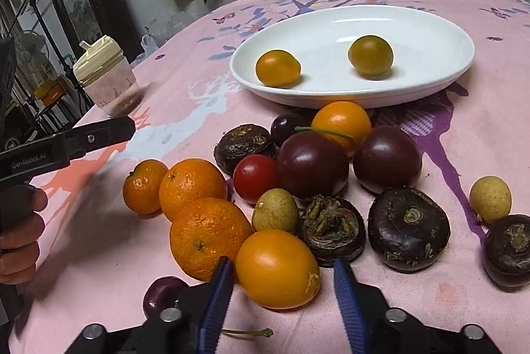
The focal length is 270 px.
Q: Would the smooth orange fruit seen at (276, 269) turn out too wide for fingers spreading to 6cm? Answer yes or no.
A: no
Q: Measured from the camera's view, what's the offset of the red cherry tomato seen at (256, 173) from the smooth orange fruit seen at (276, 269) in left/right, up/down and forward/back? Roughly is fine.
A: 1cm left, 4cm up, 5cm forward
